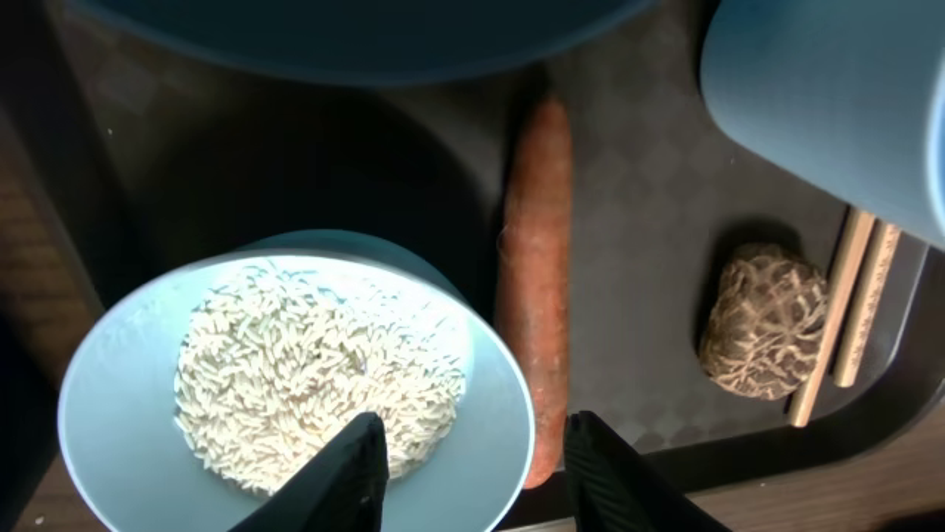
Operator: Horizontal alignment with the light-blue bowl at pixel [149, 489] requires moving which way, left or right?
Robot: Relative to the gripper, the light-blue bowl at pixel [149, 489] is on the left.
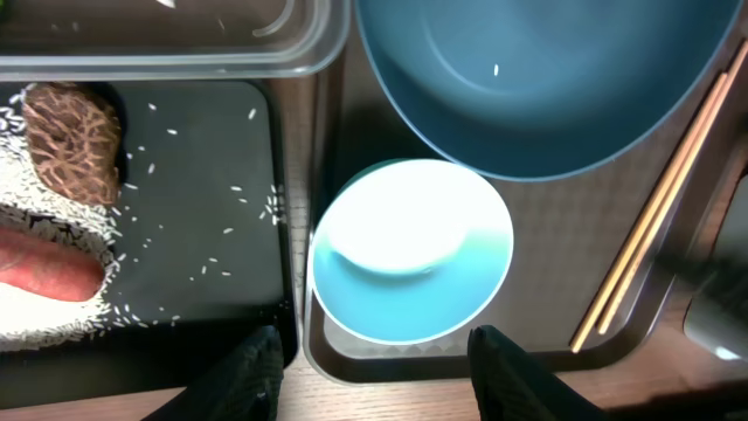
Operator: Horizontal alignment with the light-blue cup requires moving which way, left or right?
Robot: Relative to the gripper, the light-blue cup is on the right.
